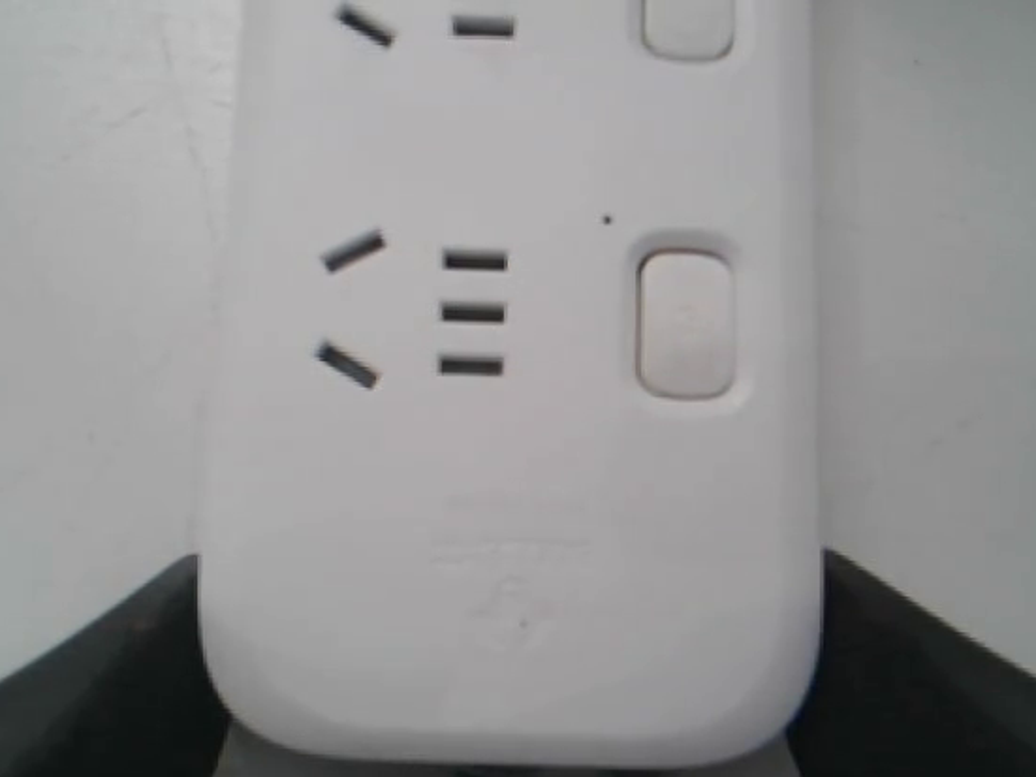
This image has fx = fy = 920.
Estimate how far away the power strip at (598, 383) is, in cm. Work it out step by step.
Physical size ≈ 6.7 cm
Endpoints: (228, 383), (815, 383)
Apparent size = 815 - 228 = 587 px
Distance = focal length × physical size / apparent size = 920 × 6.7 / 587 = 10.5 cm
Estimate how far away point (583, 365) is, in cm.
10.4
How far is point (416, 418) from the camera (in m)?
0.104
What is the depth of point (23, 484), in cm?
12.9
